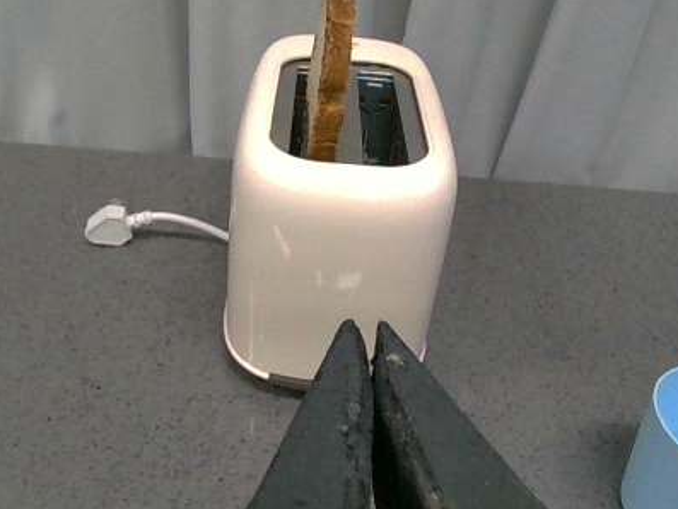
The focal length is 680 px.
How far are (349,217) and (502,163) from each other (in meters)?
0.36

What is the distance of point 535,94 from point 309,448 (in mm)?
609

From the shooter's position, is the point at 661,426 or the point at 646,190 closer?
the point at 661,426

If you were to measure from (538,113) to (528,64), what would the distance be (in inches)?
1.85

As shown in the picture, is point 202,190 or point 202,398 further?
point 202,190

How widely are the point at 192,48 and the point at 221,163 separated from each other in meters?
0.12

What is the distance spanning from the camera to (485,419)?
1.479 feet

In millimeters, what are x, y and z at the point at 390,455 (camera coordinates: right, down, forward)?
(6, 24, 82)

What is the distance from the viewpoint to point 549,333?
523 millimetres

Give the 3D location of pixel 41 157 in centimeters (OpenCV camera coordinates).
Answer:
(-29.4, -9.5, 65.2)

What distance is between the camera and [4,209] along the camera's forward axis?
579mm

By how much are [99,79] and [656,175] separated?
1.832 feet

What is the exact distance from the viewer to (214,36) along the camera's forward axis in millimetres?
610

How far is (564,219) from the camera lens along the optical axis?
0.65m

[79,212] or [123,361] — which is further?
[79,212]

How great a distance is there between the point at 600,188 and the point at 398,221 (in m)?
0.41

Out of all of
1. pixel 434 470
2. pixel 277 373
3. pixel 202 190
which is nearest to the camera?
pixel 434 470

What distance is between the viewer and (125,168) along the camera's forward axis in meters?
0.65

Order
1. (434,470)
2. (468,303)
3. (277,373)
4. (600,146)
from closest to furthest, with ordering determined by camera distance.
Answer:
(434,470) < (277,373) < (468,303) < (600,146)

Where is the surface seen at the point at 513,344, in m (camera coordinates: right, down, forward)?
(0.126, 0.065, 0.509)

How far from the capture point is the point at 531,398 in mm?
469

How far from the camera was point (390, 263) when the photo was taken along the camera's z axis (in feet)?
1.25

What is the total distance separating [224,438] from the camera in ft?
1.36
